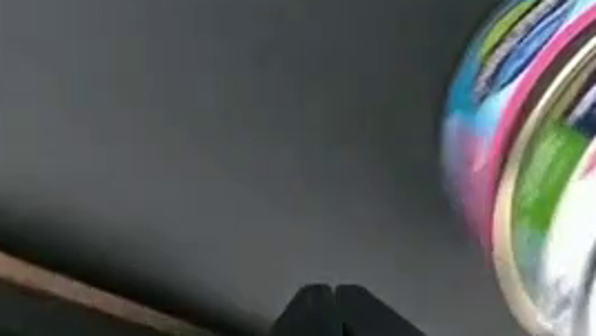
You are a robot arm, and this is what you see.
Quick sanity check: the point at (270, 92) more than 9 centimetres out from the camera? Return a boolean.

true

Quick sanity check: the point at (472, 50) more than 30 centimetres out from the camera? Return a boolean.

false

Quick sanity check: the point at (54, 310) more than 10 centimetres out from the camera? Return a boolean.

true

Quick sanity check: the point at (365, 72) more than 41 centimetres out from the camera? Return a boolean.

false

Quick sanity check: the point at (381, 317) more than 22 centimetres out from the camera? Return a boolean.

false

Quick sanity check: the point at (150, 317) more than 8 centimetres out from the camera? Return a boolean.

true

